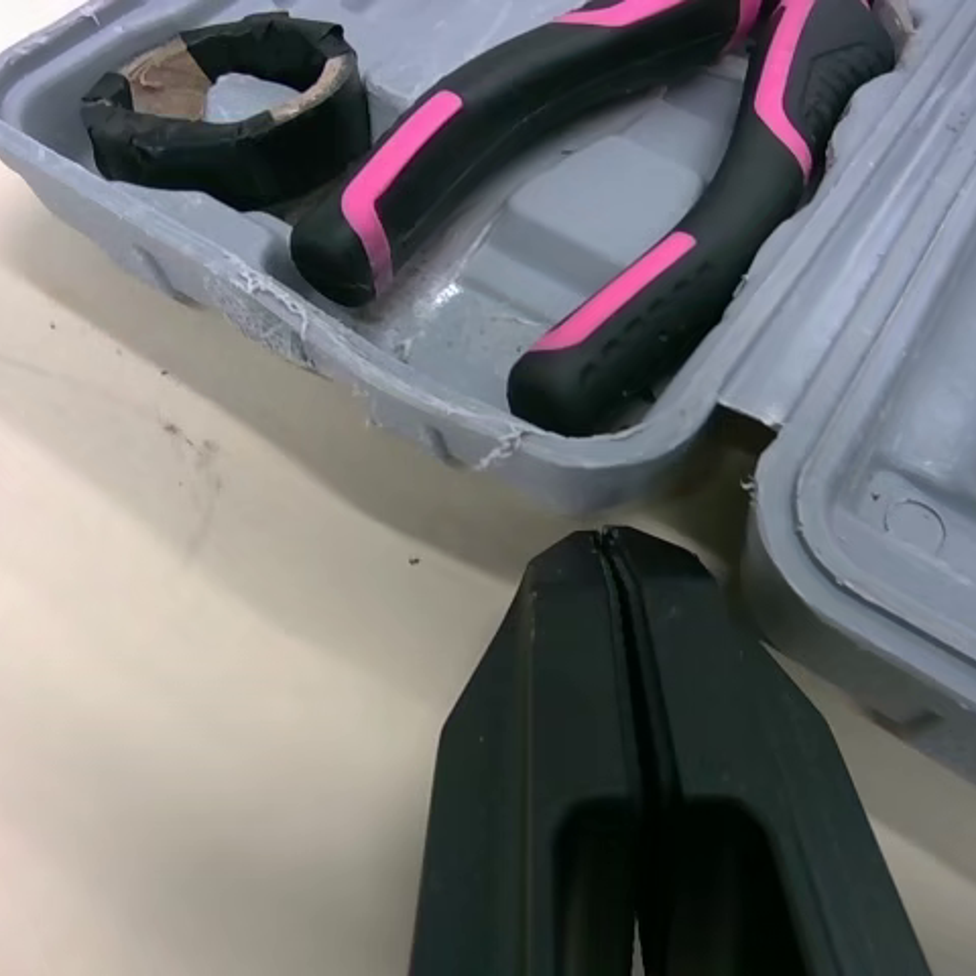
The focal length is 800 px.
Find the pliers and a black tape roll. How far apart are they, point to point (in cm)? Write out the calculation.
Pliers: at (606, 51), depth ≈ 12.5 cm
Black tape roll: at (271, 157), depth ≈ 11.5 cm
Gap across the image ≈ 5.4 cm
Depth gap = 12.5 − 11.5 = 1.0 cm
Total distance = √(gap across the image² + depth gap²) = √(5.4² + 1.0²) = 5.5 cm
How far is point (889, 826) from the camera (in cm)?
8.7
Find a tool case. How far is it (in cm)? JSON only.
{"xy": [958, 340], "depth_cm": 10.7}
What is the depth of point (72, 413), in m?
0.122
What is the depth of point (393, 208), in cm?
10.6
